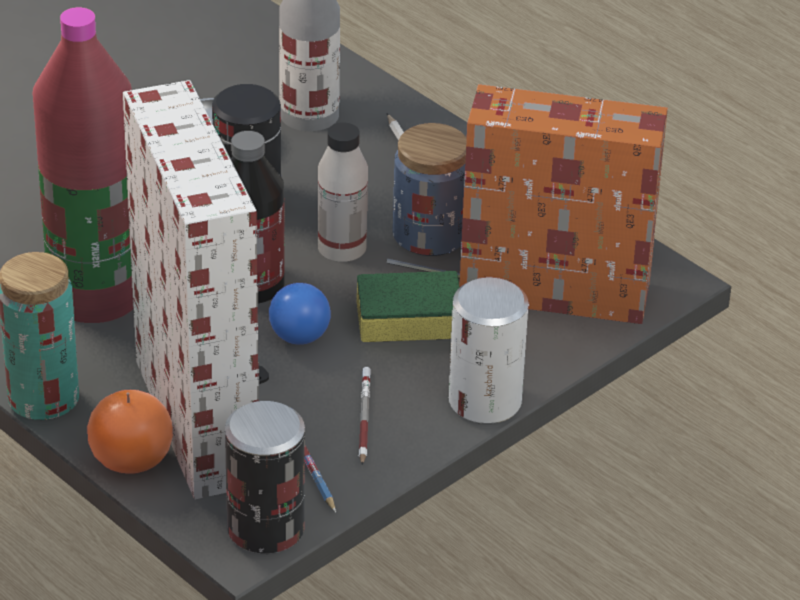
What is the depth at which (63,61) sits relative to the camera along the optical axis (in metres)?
2.37

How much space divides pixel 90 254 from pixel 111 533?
3.232ft

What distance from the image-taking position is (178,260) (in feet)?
7.22

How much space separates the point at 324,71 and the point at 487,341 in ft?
1.57

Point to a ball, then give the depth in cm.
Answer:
[299,313], 246.5 cm

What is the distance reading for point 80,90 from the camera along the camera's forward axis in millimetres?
2368

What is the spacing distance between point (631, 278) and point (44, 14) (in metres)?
0.79

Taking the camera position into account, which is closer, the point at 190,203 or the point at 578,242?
the point at 190,203

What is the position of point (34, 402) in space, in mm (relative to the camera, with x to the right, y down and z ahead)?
(-324, 91, 2392)

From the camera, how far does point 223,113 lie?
257.7cm

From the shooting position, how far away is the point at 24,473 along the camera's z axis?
3473 millimetres

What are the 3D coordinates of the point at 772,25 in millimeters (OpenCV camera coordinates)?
(597, -440, 4326)

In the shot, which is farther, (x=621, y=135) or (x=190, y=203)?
(x=621, y=135)

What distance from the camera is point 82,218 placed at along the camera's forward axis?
2442 millimetres

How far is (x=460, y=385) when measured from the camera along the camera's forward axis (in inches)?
94.59

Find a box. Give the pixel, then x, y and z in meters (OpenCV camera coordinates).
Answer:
(563, 199), at (0.149, -0.092, 2.462)

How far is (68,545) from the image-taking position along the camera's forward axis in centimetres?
337.3

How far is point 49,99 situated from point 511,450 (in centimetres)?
129.2

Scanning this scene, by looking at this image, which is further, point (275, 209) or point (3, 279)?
point (275, 209)
